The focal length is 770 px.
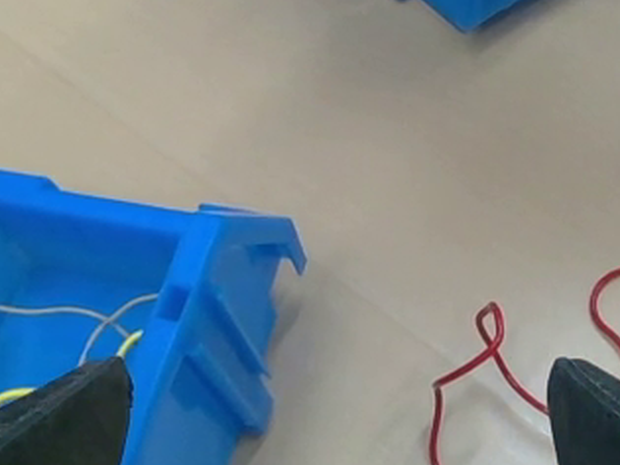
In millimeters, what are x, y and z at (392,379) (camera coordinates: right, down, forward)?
(35, 62, 319)

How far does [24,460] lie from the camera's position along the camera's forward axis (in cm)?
10.7

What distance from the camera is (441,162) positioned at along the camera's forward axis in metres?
0.374

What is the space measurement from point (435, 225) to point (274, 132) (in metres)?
0.100

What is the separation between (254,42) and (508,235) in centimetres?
18.4

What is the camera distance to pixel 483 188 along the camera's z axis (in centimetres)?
36.1

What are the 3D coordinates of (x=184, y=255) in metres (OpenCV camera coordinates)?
(-0.038, 0.007, 0.239)

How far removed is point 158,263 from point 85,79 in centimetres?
15.8

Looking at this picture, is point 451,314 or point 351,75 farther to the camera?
point 351,75

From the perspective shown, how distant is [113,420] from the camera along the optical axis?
0.470 ft

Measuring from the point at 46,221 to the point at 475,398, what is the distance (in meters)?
0.195

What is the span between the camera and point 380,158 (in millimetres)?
381

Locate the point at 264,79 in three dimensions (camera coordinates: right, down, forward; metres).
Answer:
(-0.023, -0.081, 0.422)

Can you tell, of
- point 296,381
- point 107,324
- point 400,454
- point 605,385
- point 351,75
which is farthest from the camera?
point 351,75

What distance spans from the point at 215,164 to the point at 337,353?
0.124m

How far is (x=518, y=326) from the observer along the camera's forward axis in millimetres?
322

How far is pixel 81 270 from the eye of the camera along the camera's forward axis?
366 mm

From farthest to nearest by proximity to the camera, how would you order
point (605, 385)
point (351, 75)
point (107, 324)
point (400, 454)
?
point (351, 75) → point (107, 324) → point (400, 454) → point (605, 385)

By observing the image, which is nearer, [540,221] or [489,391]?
[489,391]

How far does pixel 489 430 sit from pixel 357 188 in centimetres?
13.3

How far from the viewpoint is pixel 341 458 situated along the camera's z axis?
30.6 cm

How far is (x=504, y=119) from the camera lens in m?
0.381

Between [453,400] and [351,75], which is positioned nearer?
[453,400]
